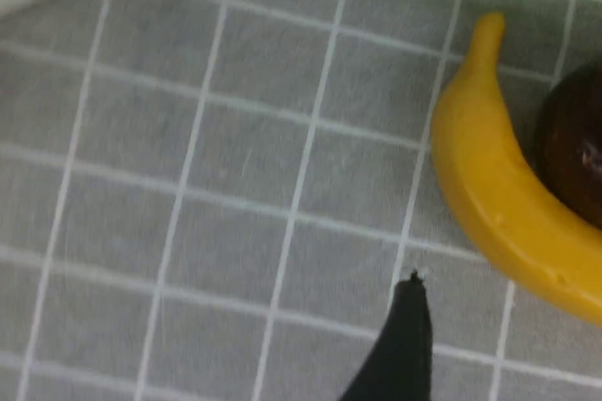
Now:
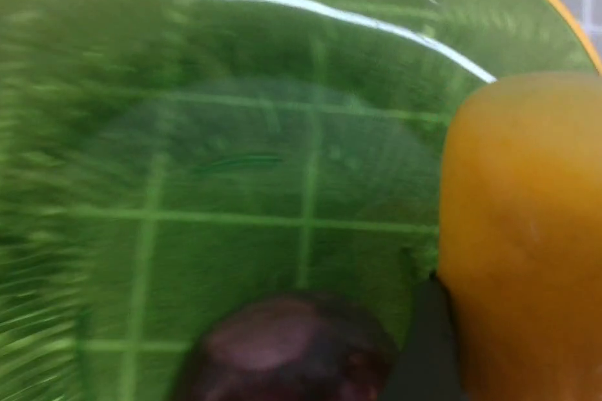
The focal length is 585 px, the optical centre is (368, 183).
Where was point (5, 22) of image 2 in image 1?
out of view
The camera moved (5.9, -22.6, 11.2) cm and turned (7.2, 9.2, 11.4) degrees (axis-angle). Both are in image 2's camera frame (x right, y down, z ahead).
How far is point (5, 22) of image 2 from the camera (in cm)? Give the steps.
Same point in image 1: out of view, so can't triangulate
Depth ≈ 15.1 cm
